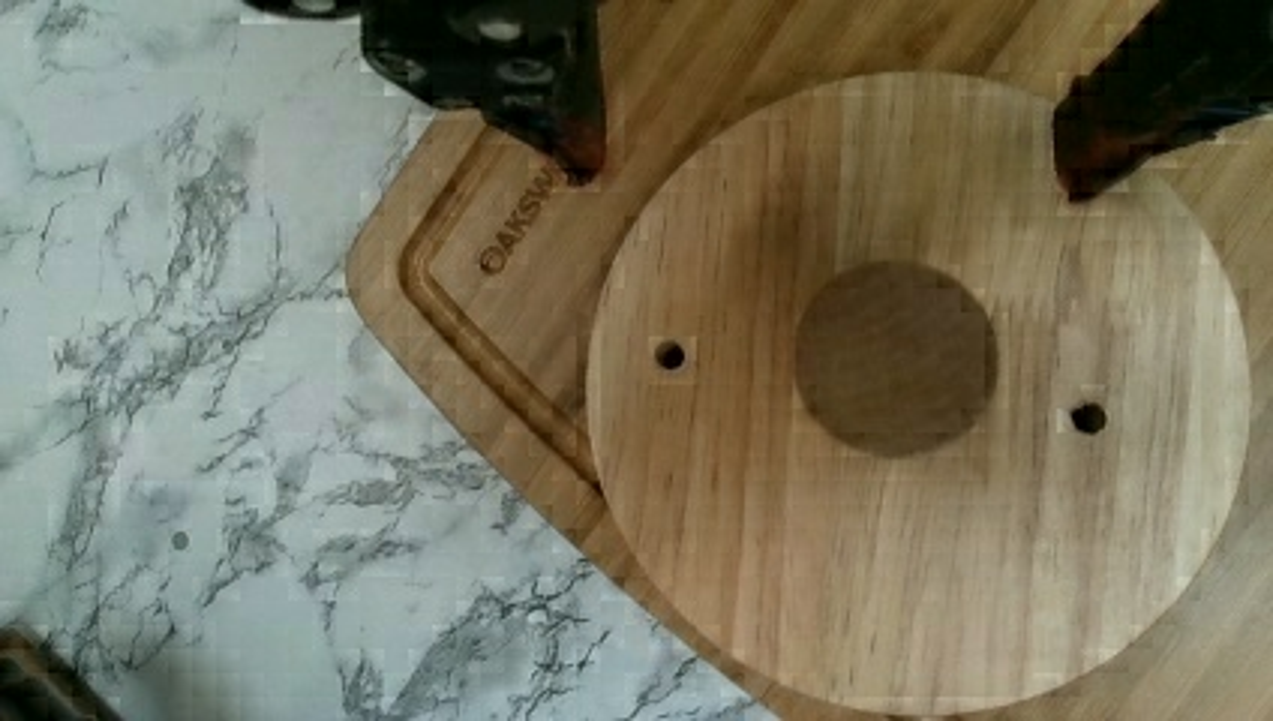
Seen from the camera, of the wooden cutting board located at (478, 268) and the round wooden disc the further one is the wooden cutting board.
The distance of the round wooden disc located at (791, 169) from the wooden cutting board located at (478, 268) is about 9.4 cm.
